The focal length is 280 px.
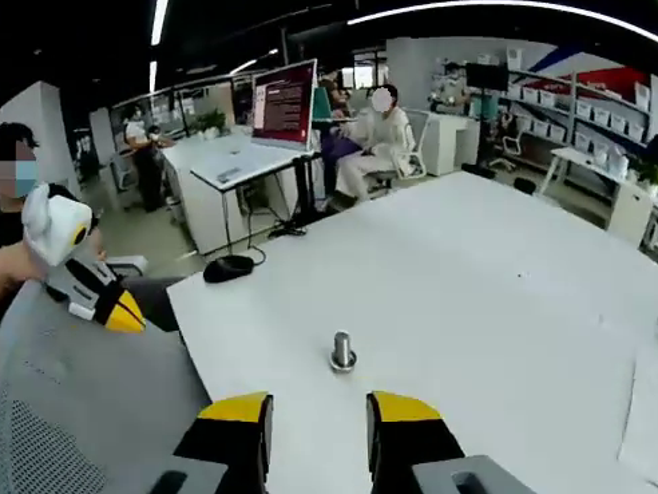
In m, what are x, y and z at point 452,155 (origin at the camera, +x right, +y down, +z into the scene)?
(1.847, -1.375, 3.794)

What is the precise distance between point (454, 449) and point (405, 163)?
2580 mm

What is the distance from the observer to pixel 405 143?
227.4 cm

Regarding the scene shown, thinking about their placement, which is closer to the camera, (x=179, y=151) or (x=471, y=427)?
(x=471, y=427)

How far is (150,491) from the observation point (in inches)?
1.37

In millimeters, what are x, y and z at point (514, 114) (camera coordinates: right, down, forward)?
(3628, -2645, 4209)

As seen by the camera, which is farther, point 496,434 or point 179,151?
point 179,151

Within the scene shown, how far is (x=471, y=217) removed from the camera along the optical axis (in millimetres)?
730

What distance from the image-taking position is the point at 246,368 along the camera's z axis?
366 mm

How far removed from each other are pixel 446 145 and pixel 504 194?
3177 millimetres

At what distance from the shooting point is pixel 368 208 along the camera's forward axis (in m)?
0.807

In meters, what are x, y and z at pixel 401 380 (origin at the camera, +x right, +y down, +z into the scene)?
(0.099, 0.174, 0.336)

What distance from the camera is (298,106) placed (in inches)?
26.83

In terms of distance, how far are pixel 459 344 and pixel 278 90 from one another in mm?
801

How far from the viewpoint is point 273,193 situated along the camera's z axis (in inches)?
108.53

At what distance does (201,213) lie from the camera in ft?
7.550

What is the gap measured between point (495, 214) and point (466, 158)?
3788 mm

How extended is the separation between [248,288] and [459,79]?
5653mm

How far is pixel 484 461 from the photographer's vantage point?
0.168 ft

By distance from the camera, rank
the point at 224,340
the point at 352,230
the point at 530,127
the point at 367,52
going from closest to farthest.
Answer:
1. the point at 224,340
2. the point at 352,230
3. the point at 530,127
4. the point at 367,52

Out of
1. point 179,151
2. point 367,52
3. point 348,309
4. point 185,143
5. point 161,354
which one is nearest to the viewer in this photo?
point 161,354

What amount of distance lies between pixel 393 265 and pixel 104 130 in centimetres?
596.0

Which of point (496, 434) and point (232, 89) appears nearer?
point (496, 434)
